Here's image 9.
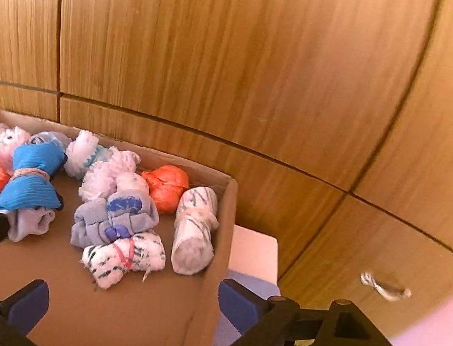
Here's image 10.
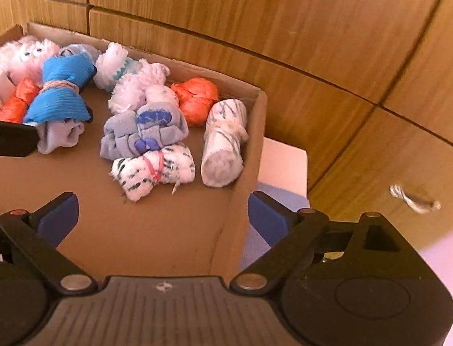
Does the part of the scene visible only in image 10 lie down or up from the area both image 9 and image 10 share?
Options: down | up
down
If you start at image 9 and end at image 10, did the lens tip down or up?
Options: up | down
down
